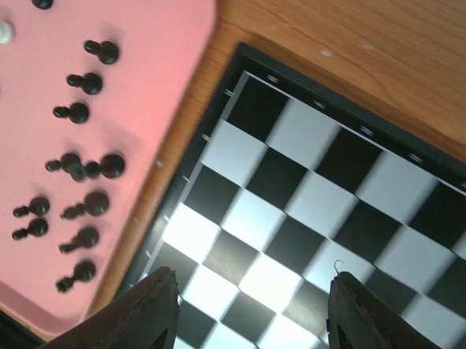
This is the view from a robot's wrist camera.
I need to center on the black pawn at pixel x=84, y=270. Shift left or right? Answer: Easy: left.
The pink tray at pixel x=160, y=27 closer than 300 mm to the fingertips? (Y/N) Answer: Y.
How far does the TCP still need to travel forward to reach the level of the black pawn at pixel x=84, y=270? Answer: It's 113 mm.
